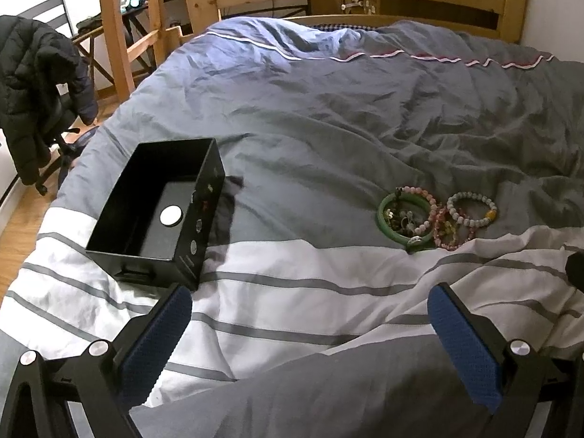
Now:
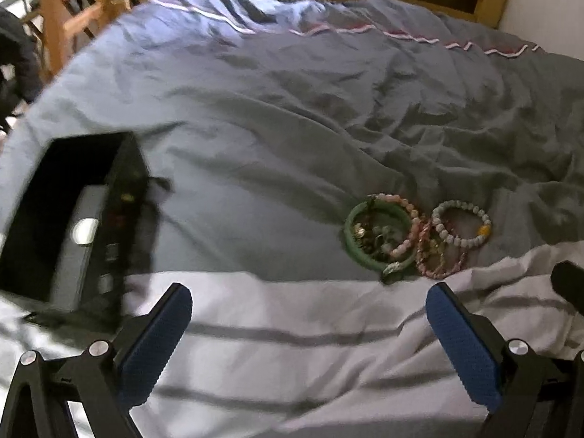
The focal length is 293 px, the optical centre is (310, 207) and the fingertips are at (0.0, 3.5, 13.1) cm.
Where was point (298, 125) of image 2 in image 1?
[341, 137]
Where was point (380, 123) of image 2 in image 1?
[407, 134]
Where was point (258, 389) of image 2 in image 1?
[309, 325]
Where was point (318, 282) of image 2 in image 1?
[357, 249]
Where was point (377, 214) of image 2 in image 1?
[403, 203]
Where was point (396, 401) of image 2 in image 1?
[412, 332]
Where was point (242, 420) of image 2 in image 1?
[295, 349]
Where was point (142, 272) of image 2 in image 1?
[220, 244]
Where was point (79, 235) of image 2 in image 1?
[165, 218]
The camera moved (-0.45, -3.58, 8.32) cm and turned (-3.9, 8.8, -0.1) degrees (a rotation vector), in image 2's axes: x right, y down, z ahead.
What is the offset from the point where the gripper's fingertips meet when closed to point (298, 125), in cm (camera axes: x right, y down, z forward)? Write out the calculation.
In image 1: (341, 137)
Lens distortion: small
With the camera's turn undone = (341, 137) rotated by (3.9, -8.8, 0.1) degrees = (296, 116)
Shift in y = 116 - 125 = -9 px, too small to triangulate
Depth ≈ 30.8 cm
Right of the camera ≈ -1.4 cm
Down from the camera ≈ -8.8 cm
From the fingertips = (right, down, depth) - fingertips = (-1.4, -8.8, 30.8) - (0.0, 3.5, 13.1) = (-1.4, -12.3, 17.7) cm
If I closed now, would that point be between the fingertips? no
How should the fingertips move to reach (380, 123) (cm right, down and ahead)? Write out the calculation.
In image 1: (407, 134)
Lens distortion: too large to triangulate
Depth ≈ 33.6 cm
Right of the camera ≈ 8.4 cm
Down from the camera ≈ -10.1 cm
From the fingertips = (right, down, depth) - fingertips = (8.4, -10.1, 33.6) - (0.0, 3.5, 13.1) = (8.4, -13.6, 20.5) cm
If I closed now, would that point be between the fingertips? no
